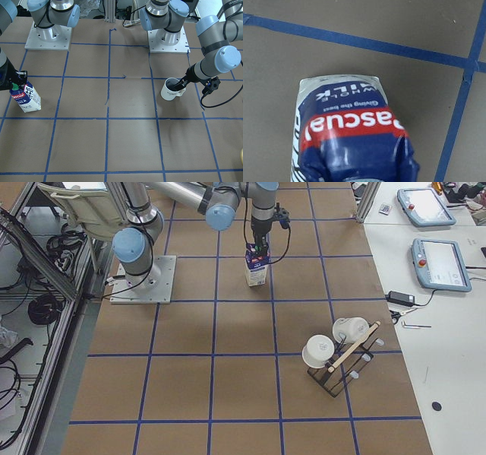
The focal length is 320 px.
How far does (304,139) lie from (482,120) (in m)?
0.230

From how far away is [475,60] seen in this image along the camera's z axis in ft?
1.047

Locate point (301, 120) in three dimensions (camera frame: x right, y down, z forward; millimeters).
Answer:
(-36, 17, 184)

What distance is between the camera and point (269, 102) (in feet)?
0.986

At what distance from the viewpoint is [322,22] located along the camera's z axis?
291 millimetres

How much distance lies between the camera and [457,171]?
34.4cm

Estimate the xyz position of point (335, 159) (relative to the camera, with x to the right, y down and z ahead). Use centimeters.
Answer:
(-1.3, 3.1, 14.7)

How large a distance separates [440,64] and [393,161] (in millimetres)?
185

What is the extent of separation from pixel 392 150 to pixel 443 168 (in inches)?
8.19

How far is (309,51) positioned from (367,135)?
6.38 inches

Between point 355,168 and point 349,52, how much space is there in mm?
171

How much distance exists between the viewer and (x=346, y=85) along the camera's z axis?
0.625 ft

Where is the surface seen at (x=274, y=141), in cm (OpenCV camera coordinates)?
(-8.8, 5.0, 31.0)

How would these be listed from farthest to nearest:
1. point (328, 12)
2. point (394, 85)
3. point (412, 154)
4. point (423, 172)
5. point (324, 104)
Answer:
point (423, 172), point (394, 85), point (328, 12), point (324, 104), point (412, 154)

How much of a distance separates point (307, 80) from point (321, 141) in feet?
0.430

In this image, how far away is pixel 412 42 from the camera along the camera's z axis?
306 millimetres

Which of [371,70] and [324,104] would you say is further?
[371,70]

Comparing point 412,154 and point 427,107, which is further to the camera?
point 427,107

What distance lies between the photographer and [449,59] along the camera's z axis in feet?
1.034

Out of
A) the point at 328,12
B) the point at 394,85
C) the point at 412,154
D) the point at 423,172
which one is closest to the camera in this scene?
the point at 412,154

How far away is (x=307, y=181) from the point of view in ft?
0.480

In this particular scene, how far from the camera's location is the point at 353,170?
0.478ft
